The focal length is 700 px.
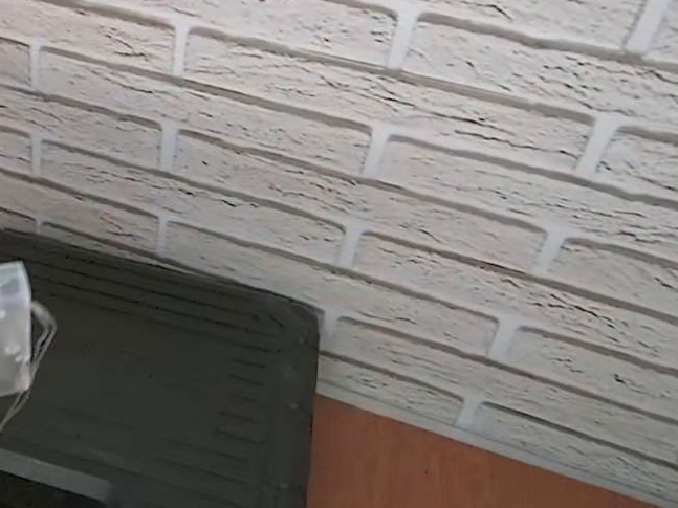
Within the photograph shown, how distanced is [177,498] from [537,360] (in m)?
0.334

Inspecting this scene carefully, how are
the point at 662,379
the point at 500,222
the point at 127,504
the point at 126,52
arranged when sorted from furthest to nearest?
the point at 662,379
the point at 500,222
the point at 126,52
the point at 127,504

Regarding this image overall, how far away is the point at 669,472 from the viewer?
723 mm

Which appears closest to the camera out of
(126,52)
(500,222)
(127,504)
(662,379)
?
(127,504)

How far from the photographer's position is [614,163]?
22.18 inches

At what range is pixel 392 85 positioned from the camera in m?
0.539

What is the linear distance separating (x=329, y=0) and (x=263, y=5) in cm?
4.8

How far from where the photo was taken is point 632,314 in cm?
63.8

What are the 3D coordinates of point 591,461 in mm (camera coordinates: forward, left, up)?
(728, -210, -166)

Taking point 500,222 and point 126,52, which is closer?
point 126,52

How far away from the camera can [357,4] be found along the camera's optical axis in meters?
0.504

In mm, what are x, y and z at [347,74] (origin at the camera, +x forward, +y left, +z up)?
(536, -2, 127)

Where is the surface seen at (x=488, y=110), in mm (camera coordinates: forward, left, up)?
(546, -102, 100)

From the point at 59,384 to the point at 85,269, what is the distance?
0.396ft

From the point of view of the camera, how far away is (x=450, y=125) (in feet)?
1.818

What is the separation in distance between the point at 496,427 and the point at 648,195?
253 mm

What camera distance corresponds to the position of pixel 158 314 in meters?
0.618

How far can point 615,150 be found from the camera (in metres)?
0.556

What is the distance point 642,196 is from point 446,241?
13.8 cm

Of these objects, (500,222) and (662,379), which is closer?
(500,222)

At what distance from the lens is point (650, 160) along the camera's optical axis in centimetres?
56.0

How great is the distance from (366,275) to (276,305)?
0.088 metres

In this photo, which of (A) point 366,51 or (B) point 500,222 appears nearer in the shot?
(A) point 366,51
